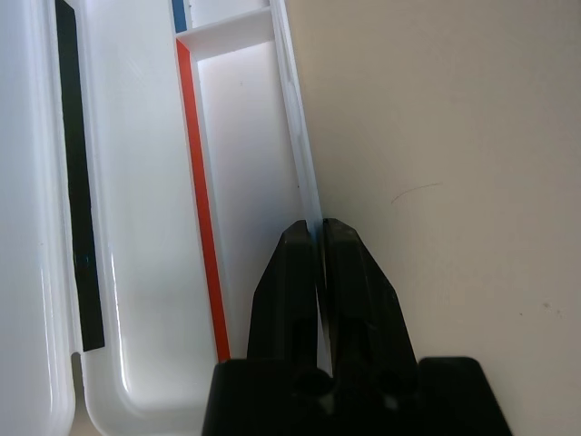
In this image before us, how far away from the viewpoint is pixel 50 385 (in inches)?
4.08

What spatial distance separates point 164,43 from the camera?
13.7 cm

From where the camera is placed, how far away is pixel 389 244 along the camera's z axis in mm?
122

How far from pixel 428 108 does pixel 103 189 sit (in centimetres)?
11.8

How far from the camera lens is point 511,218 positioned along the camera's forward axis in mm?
116

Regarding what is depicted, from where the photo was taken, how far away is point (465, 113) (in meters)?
0.12

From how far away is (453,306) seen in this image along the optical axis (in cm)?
11.6

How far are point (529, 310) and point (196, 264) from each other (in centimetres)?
10.8

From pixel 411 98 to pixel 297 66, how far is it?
44 millimetres

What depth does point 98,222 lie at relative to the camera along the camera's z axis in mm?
124

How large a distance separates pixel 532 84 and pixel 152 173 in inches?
5.25

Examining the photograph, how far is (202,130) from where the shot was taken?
0.421 ft

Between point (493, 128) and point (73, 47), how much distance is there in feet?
0.50

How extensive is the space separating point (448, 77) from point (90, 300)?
0.469 ft

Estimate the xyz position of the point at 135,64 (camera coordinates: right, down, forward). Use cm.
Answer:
(-5.8, -5.8, 13.3)

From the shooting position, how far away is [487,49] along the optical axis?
0.12 m

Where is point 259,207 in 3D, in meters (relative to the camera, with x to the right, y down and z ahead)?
(-0.011, -0.004, 0.128)

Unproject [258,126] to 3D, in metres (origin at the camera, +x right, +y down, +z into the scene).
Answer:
(-0.012, -0.034, 0.132)
